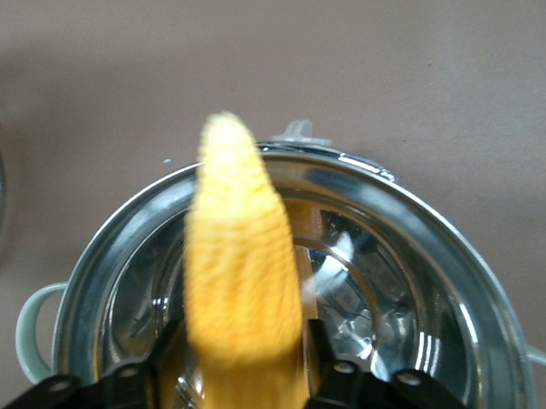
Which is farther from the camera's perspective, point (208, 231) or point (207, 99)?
point (207, 99)

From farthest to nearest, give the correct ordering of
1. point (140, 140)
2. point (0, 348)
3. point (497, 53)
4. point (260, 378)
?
point (0, 348)
point (140, 140)
point (497, 53)
point (260, 378)

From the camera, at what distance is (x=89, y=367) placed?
7.02 inches

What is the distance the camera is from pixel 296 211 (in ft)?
0.677

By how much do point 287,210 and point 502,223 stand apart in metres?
0.183

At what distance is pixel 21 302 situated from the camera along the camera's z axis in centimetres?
34.8

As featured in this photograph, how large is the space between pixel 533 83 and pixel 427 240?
7.49 inches

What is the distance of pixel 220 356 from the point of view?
6.13 inches

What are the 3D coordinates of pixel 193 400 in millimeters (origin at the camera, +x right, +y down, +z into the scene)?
(-43, 105, 185)

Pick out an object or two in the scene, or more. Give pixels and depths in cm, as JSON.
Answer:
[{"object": "cob", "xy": [242, 277], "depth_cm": 15.7}]

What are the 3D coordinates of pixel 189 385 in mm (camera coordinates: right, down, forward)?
(-43, 94, 179)

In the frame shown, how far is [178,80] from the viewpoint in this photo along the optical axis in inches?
12.28

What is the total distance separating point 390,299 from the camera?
214 mm

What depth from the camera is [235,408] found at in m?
0.156

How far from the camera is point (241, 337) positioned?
0.156 meters

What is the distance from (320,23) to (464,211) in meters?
0.192

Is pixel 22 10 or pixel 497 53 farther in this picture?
pixel 22 10

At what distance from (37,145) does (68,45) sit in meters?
0.100
